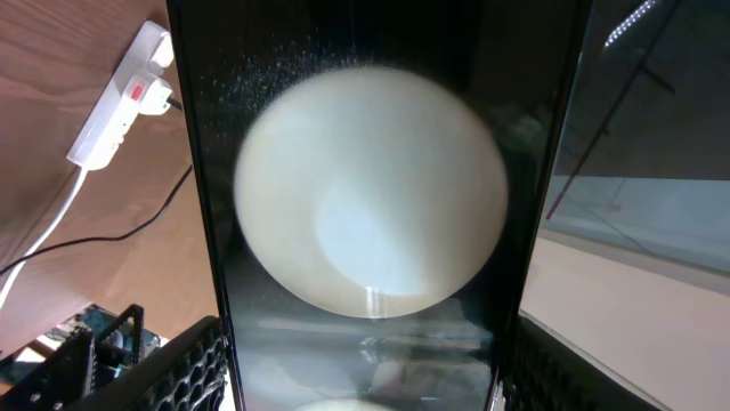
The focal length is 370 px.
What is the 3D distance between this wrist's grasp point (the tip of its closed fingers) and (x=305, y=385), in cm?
2.1

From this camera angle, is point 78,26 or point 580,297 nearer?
point 78,26

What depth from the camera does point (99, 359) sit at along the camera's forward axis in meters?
0.433

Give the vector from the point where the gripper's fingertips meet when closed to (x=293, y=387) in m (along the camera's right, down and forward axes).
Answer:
(-0.019, 0.015, 0.004)

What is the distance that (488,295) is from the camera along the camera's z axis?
86 mm

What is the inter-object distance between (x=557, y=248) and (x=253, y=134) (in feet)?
9.795

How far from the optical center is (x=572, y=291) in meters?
2.419

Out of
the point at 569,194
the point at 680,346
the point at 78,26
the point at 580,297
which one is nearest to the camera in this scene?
the point at 78,26

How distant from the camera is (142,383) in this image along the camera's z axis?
6.2 centimetres

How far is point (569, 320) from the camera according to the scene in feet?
7.685

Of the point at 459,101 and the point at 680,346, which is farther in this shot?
the point at 680,346

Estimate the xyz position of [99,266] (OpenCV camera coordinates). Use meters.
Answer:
(-0.547, 0.124, 0.749)

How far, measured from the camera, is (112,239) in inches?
28.60

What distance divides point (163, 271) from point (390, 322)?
945mm

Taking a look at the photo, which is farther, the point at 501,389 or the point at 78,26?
the point at 78,26

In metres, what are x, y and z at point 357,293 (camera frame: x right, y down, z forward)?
(-0.002, 0.020, 0.085)

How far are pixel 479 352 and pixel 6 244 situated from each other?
0.583 metres

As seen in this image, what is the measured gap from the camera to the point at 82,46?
1.251 feet

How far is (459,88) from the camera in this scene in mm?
68

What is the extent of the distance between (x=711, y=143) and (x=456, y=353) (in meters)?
2.422

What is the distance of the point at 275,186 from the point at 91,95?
494 millimetres

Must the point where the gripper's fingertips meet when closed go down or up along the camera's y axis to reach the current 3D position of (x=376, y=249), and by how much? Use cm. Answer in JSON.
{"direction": "up", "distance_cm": 2.4}

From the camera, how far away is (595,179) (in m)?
2.679

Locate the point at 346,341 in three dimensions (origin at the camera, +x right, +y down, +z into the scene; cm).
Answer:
(-0.5, 3.4, 9.2)

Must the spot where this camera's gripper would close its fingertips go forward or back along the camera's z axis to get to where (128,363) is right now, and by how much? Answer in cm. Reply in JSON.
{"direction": "forward", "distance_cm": 34.7}

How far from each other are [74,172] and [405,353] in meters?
0.571

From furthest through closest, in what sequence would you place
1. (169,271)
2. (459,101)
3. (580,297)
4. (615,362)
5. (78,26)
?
(580,297) > (615,362) > (169,271) > (78,26) > (459,101)
